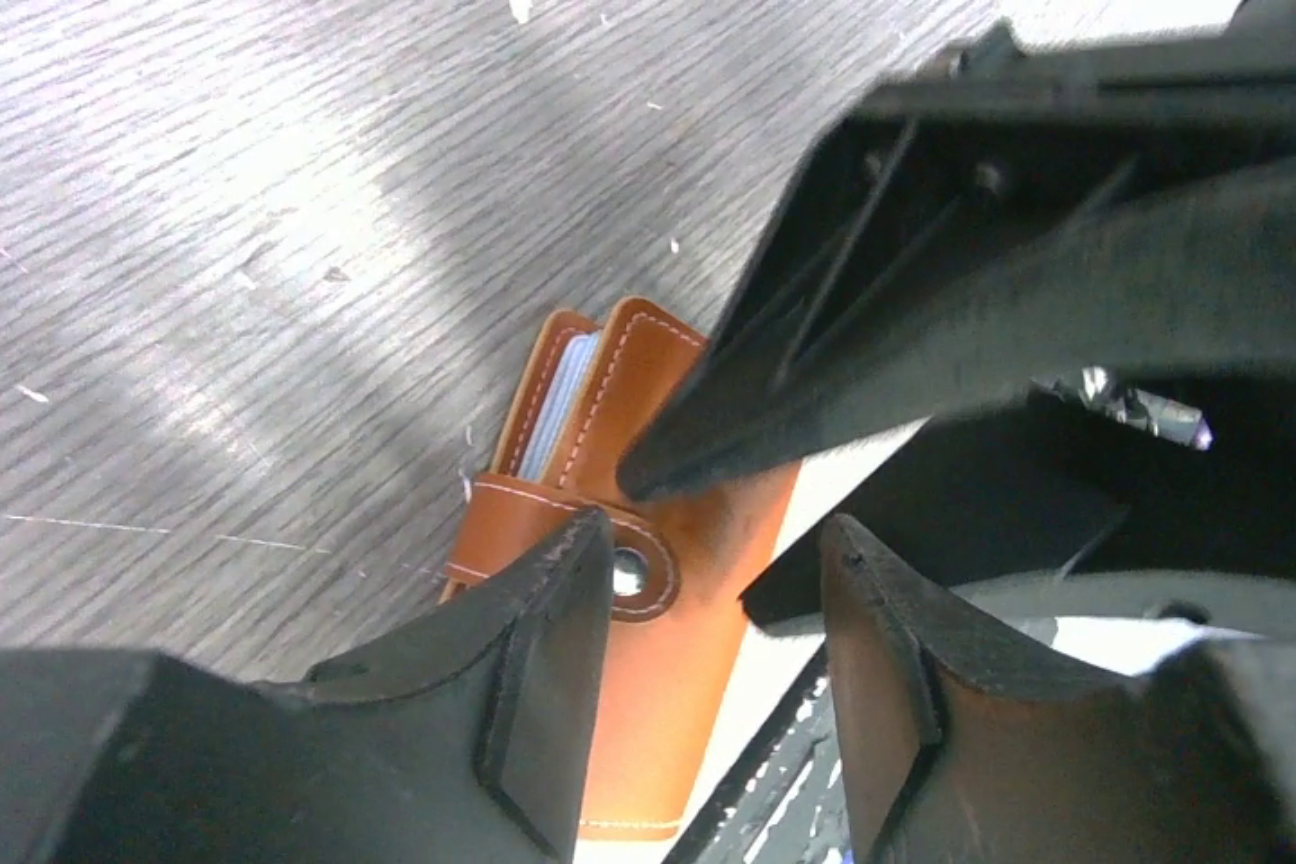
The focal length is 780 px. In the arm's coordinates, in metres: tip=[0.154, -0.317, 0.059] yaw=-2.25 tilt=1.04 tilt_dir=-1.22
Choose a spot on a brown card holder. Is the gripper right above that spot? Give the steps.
Brown card holder: pixel (697, 539)
Where the gripper would land: (588, 507)
Error right in the picture ≈ 0.009 m
Error up in the picture ≈ -0.004 m
Picture right, in the arm's axes = (cos(yaw), sin(yaw)) = (cos(-2.25), sin(-2.25)) = (-0.628, -0.778)
Picture up, in the arm's axes = (-sin(yaw), cos(yaw)) = (0.778, -0.628)
Move = error right × picture right + error up × picture up = 0.009 × (-0.628, -0.778) + (-0.004) × (0.778, -0.628) = (-0.009, -0.004) m
New position = tip + move = (0.154, -0.317) + (-0.009, -0.004) = (0.145, -0.321) m
Length of the move = √((-0.009)² + (-0.004)²) = 0.010 m
Lined up (within 0.02 m)? 0.010 < 0.02, so yes
